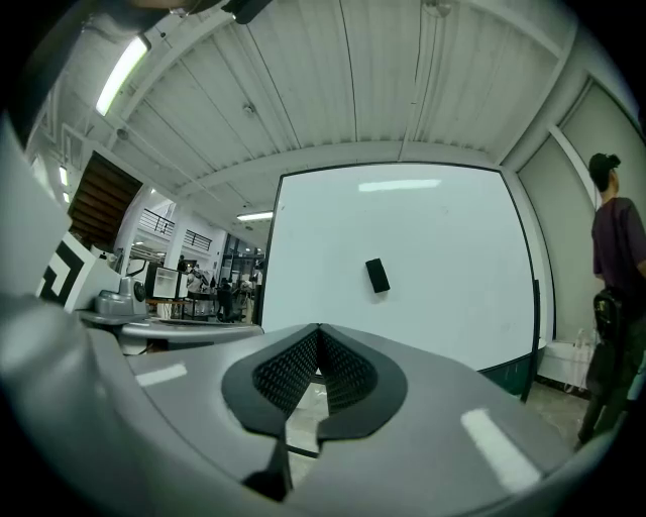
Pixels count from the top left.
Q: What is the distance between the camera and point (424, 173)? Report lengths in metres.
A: 0.50 metres
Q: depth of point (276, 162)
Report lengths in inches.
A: 65 inches
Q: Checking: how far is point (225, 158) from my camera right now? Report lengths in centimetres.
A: 169 centimetres
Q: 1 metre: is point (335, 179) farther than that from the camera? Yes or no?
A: no
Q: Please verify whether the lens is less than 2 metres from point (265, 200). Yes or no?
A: no
